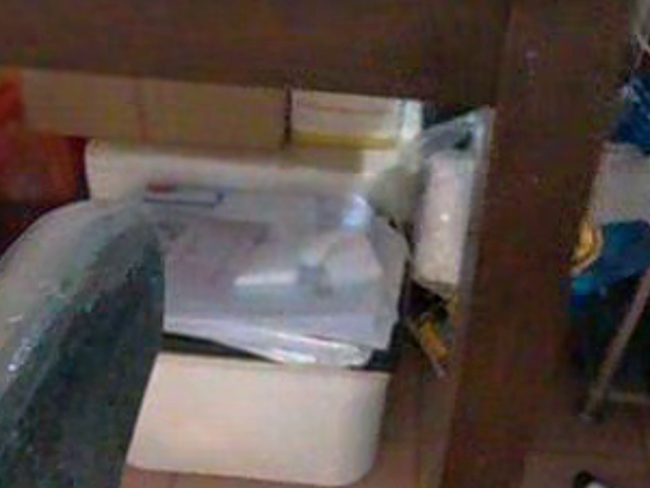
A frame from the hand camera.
Is it pixel <447, 261> or pixel <50, 439> that's farther from the camera? Reply in plain English. pixel <447, 261>
Find the distance between pixel <358, 306> and the camera. No need to be exact. Reply in plain English. Roughly 89 centimeters from the viewpoint.
Which has the larger depth value, pixel <542, 335> or pixel <189, 209>? Reply in plain English. It would be pixel <189, 209>.
